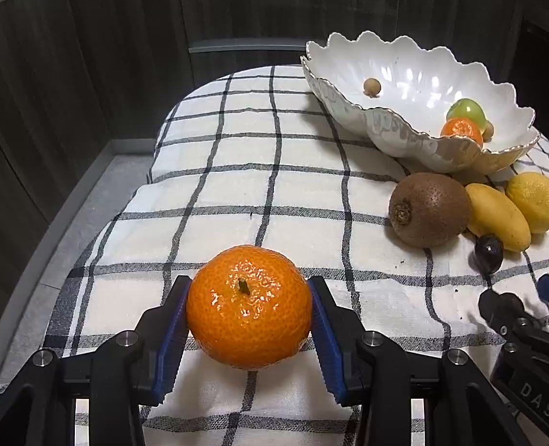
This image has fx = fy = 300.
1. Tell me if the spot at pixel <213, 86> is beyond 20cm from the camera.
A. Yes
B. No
A. Yes
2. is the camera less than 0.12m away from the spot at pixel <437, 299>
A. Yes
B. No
B. No
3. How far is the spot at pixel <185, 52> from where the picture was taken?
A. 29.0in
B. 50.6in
A. 29.0in
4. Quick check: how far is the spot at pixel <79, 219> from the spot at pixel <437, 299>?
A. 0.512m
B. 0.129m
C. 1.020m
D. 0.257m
C. 1.020m
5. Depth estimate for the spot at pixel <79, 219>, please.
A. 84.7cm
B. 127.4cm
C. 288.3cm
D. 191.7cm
A. 84.7cm
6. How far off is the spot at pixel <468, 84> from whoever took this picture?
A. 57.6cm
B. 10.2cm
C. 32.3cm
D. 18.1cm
C. 32.3cm
